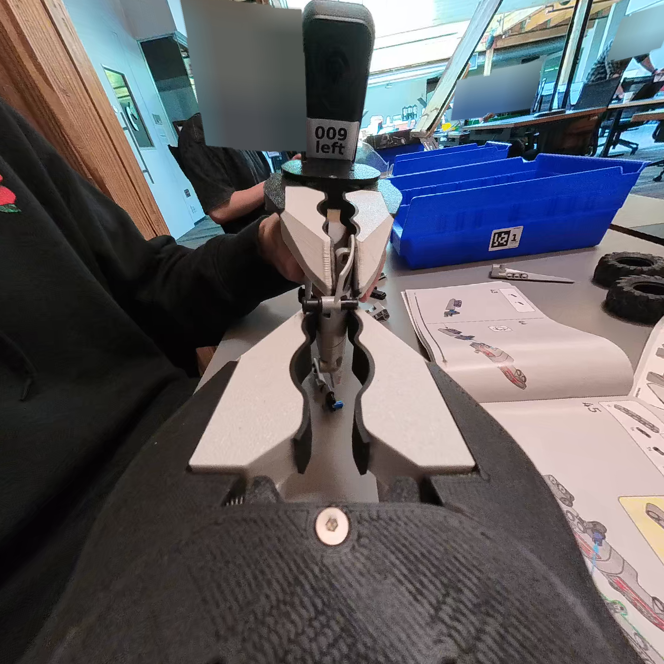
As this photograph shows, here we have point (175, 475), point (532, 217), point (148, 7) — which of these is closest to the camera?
point (175, 475)

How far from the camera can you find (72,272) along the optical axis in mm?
249

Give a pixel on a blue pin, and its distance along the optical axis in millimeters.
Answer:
[335, 404], 219 millimeters

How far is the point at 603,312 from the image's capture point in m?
0.28

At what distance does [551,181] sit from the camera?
1.112 feet

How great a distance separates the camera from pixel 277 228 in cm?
22.5

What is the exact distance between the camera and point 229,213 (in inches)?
39.85

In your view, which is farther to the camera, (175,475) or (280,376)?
(280,376)

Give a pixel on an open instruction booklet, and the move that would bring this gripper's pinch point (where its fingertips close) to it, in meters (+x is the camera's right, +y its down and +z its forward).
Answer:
[503, 344], offset (0.138, 0.025, 0.072)

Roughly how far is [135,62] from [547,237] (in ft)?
18.13

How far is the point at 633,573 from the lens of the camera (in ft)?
0.41

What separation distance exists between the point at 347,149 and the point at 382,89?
6.10 metres

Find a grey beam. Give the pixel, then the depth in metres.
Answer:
(330, 343), 0.133 metres

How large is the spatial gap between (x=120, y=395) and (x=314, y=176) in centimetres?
24.9

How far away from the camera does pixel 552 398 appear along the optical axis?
7.90 inches

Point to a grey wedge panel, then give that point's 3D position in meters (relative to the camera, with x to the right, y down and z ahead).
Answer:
(528,276), at (0.243, -0.069, 0.345)

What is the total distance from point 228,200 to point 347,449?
1.04m

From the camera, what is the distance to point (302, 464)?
0.256 ft

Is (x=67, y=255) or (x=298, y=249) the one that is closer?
(x=298, y=249)

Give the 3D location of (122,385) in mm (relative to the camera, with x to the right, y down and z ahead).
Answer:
(-194, 50, 259)

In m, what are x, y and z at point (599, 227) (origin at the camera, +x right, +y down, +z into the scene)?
(0.362, -0.142, 0.377)
